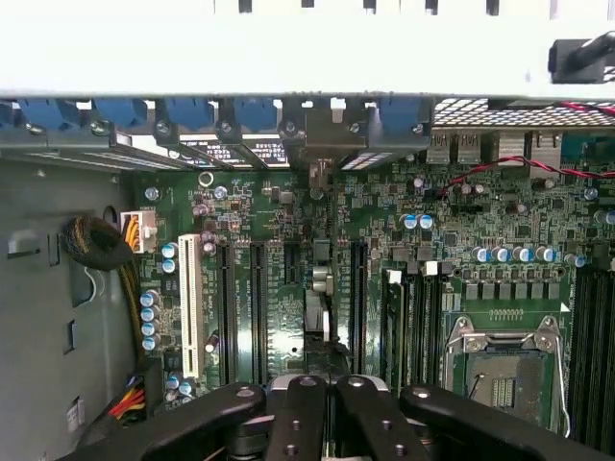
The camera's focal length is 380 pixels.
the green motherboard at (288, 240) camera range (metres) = 0.23
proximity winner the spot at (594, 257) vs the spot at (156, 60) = spot at (156, 60)
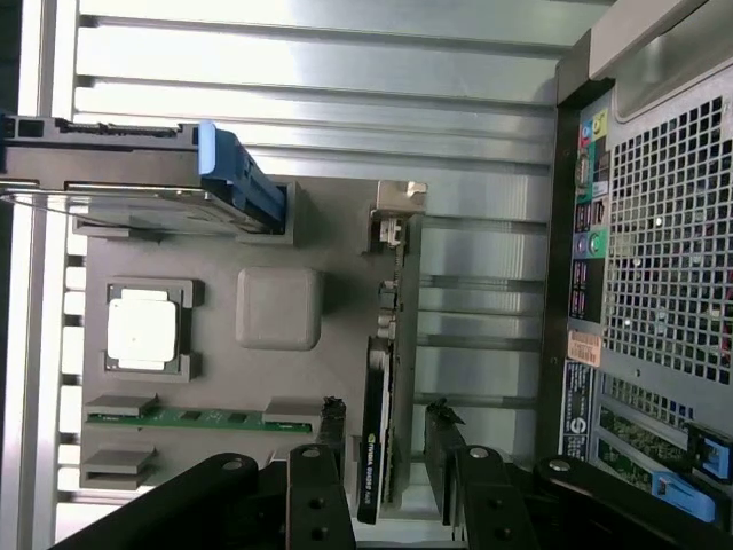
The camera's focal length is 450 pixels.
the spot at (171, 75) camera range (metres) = 0.30
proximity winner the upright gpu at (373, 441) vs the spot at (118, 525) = spot at (118, 525)
